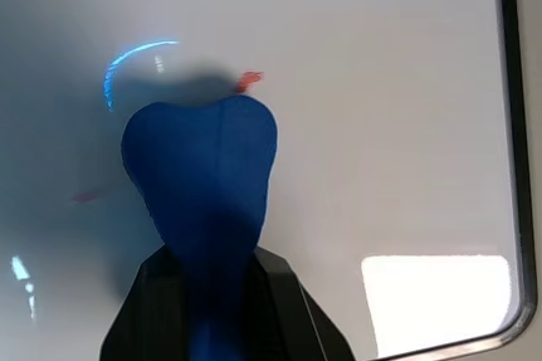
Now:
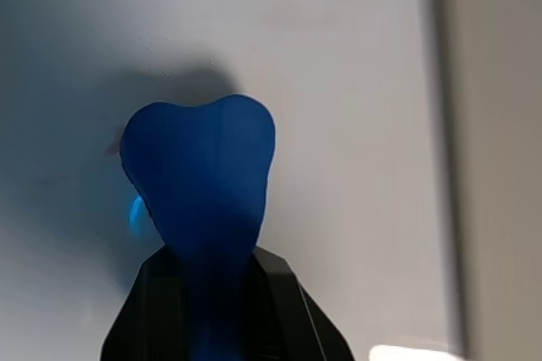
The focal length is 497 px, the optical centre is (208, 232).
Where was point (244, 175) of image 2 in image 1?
moved
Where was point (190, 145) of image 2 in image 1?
moved
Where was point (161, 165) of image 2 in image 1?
moved
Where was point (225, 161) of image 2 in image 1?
moved
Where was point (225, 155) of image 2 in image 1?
moved
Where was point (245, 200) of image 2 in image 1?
moved
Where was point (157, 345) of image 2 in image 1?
on the gripper
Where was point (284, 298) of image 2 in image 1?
on the gripper
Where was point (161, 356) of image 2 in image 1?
on the gripper
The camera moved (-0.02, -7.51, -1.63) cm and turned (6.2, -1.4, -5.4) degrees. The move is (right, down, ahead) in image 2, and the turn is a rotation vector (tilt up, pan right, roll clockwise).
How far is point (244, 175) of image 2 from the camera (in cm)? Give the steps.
Same point in image 1: it moved, so can't triangulate
Estimated depth ≈ 12.7 cm
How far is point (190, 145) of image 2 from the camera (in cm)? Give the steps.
Same point in image 1: it moved, so can't triangulate
Estimated depth ≈ 12.4 cm
